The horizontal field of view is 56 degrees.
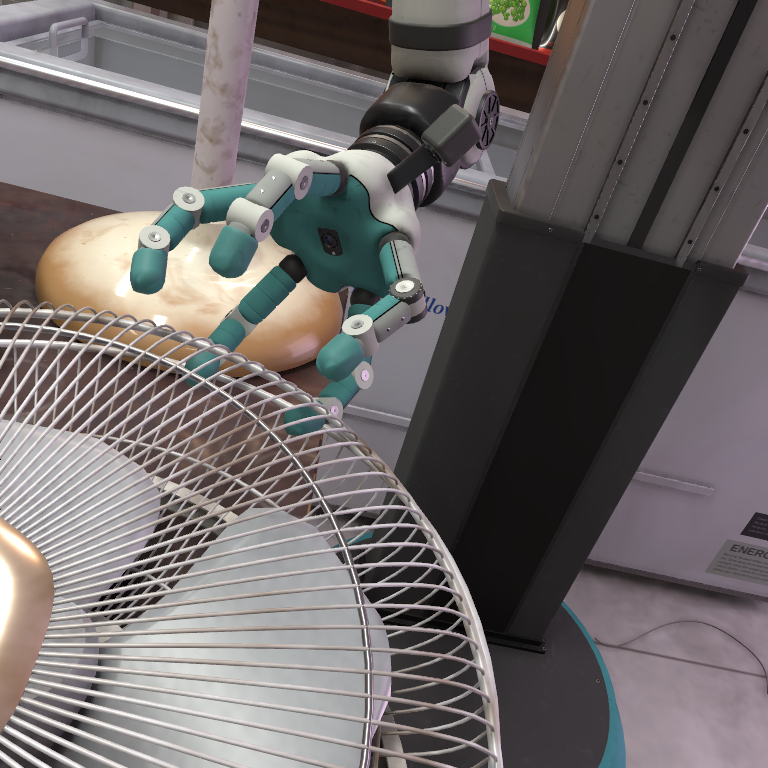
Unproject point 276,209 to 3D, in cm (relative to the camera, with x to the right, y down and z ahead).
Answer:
(-5.1, -8.2, 33.8)

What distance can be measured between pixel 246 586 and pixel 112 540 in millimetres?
132

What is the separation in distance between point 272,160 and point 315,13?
163.4 cm

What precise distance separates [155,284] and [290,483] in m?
0.203

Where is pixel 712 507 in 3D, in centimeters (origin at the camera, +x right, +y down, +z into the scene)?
(72.6, 27.3, 158.0)

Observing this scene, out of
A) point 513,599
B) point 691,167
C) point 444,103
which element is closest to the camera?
point 444,103

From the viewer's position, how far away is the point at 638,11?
0.670m

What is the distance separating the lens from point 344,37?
5.871 feet

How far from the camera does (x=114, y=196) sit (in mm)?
1254

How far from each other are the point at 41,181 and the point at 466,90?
1010 mm

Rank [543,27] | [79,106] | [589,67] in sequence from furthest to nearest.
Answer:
[543,27]
[79,106]
[589,67]

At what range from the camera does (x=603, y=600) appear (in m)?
1.641

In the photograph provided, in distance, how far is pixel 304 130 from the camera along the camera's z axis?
1.187 metres

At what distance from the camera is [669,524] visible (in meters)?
1.610

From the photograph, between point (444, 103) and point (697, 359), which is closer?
point (444, 103)

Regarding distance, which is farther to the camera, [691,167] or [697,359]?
[697,359]

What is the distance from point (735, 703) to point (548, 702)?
0.678 metres

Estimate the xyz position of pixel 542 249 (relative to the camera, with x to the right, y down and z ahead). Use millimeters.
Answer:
(175, -148, 789)

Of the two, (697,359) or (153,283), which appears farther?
(697,359)

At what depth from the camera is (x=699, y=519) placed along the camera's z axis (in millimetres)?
1599

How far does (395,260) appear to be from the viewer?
0.389 metres

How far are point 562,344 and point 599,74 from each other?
297 mm

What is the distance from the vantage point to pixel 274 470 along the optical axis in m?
0.534
